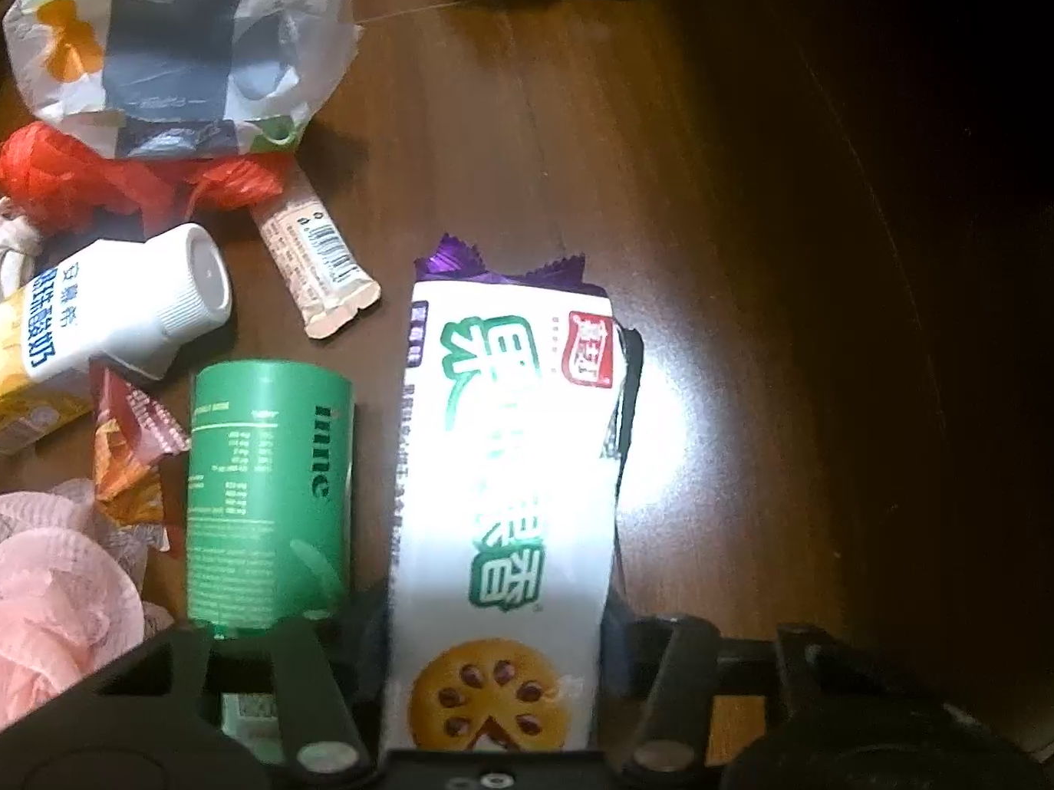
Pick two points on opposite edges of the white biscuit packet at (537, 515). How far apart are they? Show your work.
Physical size ≈ 4.5 cm
Endpoints: (395, 506), (615, 521)
Size in pixels = √((615 - 395)² + (521 - 506)²) = 221 px
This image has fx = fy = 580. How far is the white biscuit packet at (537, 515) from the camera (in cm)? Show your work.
Depth = focal length × physical size / size in pixels = 580 × 4.5 / 221 = 11.8 cm
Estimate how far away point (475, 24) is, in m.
0.203
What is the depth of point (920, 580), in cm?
16.7
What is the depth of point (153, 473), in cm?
15.0
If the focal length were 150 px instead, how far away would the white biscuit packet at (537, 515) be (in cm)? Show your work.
Depth = focal length × physical size / size in pixels = 150 × 4.5 / 221 = 3.1 cm
